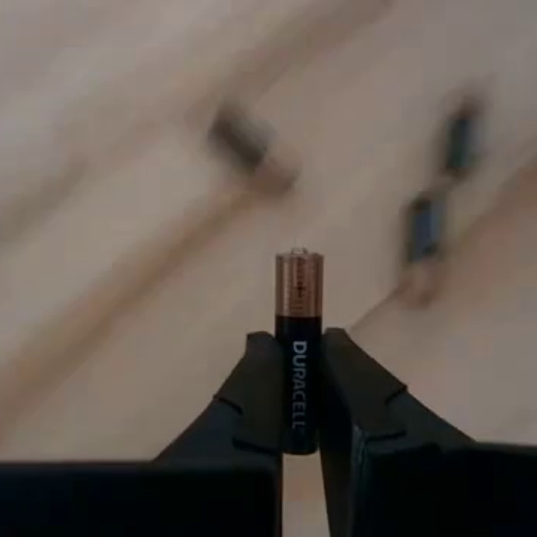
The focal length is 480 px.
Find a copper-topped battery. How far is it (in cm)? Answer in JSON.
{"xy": [299, 266], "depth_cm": 9.9}
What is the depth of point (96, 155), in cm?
23.9
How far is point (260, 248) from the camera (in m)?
0.222
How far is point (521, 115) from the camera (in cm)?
23.3
